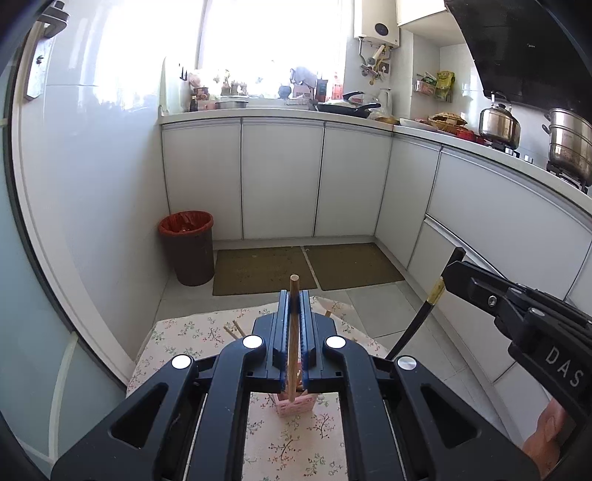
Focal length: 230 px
How far away from the viewer does the spot at pixel x=226, y=168 sit? A rough figure will do.

Close to 1032 mm.

How far away from the viewer does the spot at pixel x=224, y=410 sit? A rough figure will do.

Close to 46 mm.

How far away from the viewer does the spot at pixel x=483, y=232 sit? A rough figure will do.

Close to 603 mm.

How far away from the viewer does the spot at pixel x=227, y=255 sit? A rough figure will do.

Close to 1258 mm.

How far away from the viewer does the spot at pixel x=471, y=212 sit? A rough figure will do.

Close to 654 mm.

How far away from the viewer does the spot at pixel x=262, y=407 sit? A rough figure will do.

Close to 360 mm.

I want to know how far the spot at pixel x=440, y=350 is from the camera. A rough figure will do.

About 739 mm.

